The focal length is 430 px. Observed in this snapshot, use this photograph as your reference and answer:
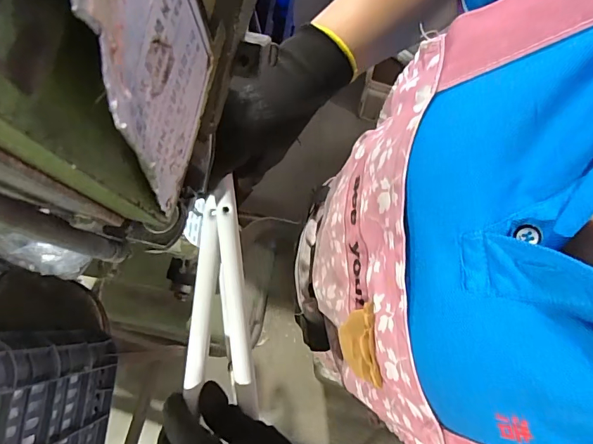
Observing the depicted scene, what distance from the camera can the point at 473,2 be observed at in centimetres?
31.7

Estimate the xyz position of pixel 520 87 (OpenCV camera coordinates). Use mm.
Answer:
(99, -59, 188)

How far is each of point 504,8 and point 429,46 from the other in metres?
0.041

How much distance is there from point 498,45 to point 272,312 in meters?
1.244

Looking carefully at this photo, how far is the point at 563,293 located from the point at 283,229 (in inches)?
46.11

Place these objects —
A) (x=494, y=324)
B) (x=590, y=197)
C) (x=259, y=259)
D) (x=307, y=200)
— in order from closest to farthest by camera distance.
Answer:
1. (x=590, y=197)
2. (x=494, y=324)
3. (x=307, y=200)
4. (x=259, y=259)

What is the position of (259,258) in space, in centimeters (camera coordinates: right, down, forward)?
(-12.1, 12.1, 139.3)

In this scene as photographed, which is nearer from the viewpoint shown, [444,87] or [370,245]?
[444,87]

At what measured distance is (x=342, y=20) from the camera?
1.063 feet

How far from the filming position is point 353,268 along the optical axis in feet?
0.989

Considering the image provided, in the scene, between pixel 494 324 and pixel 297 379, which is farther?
pixel 297 379

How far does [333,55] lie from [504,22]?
0.475 ft

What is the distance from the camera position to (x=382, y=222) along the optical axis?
243 millimetres

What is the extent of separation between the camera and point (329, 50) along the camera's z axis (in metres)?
0.317

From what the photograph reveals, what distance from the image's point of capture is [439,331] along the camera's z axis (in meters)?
0.200

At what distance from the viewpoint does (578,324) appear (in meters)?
0.162

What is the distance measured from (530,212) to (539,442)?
0.308ft

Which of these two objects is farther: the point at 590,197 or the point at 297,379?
the point at 297,379

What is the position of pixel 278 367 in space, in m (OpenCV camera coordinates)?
(-0.055, 0.458, 1.340)

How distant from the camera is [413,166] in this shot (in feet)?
0.696

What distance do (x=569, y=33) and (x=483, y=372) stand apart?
147mm

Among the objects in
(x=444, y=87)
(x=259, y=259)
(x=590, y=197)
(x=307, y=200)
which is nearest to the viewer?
(x=590, y=197)

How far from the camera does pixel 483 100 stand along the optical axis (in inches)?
7.80
